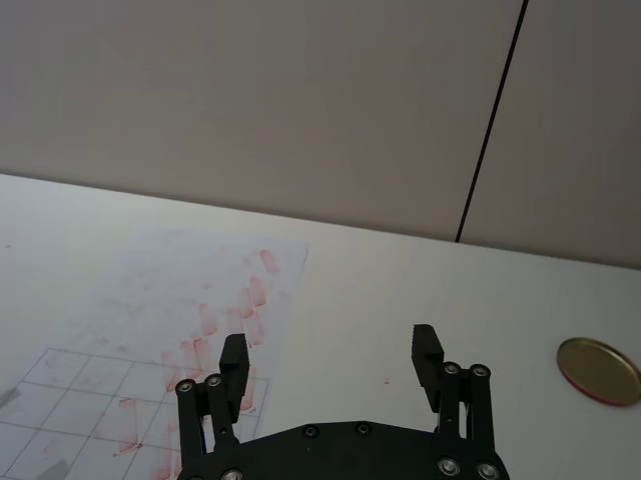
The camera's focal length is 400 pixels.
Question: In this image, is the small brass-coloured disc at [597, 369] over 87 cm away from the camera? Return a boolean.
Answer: False

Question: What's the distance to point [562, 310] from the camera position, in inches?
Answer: 17.0 in.

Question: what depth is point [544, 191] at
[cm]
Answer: 46.3 cm.

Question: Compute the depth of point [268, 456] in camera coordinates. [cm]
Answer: 10.5 cm.

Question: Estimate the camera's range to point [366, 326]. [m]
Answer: 0.399 m.

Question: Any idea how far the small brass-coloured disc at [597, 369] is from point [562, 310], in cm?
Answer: 7.2 cm.

